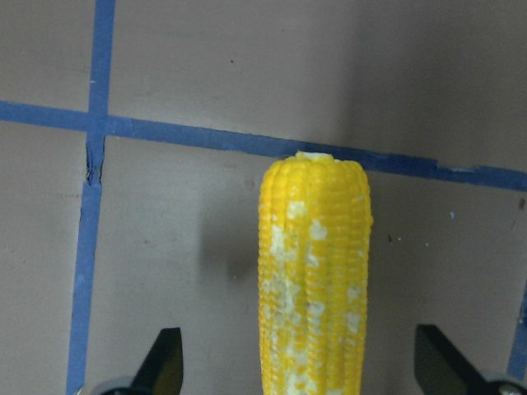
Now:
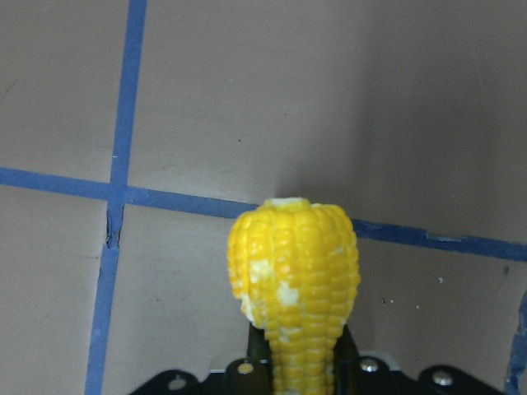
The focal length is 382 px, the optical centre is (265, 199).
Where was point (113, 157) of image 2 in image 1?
[91, 82]
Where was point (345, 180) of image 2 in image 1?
[350, 106]
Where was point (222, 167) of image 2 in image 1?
[214, 93]
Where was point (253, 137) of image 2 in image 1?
[247, 59]
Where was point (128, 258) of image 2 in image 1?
[111, 196]
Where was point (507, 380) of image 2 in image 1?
[520, 321]
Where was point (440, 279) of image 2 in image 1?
[452, 214]
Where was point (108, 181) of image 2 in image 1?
[86, 110]
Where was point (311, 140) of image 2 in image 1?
[312, 61]
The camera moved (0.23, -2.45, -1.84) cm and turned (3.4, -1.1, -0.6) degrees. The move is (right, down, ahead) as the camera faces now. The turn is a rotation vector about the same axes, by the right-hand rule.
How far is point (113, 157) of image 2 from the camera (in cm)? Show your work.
Match in image 1: (91, 82)
Lens distortion: small
Without the rotation = (91, 82) rotated by (-3.4, 1.1, 0.6) degrees = (104, 106)
Disparity in y = 106 - 157 = -51 px
Pixels from centre = 106 - 199 = -93 px
Depth = (focal length · move down - pixels from centre · move ahead) / disparity = (382 · (-2.45) - (-93) · (-1.84)) / (-51) = (-935.9 - 171.12) / (-51) = -1107.02 / (-51) = 21.7 cm
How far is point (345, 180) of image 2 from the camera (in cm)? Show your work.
Match in image 1: (350, 106)
Lens distortion: small
Without the rotation = (350, 106) rotated by (-3.4, 1.1, 0.6) degrees = (357, 130)
Disparity in y = 130 - 180 = -50 px
Pixels from centre = 130 - 199 = -69 px
Depth = (focal length · move down - pixels from centre · move ahead) / disparity = (382 · (-2.45) - (-69) · (-1.84)) / (-50) = (-935.9 - 126.96) / (-50) = -1062.86 / (-50) = 21.3 cm
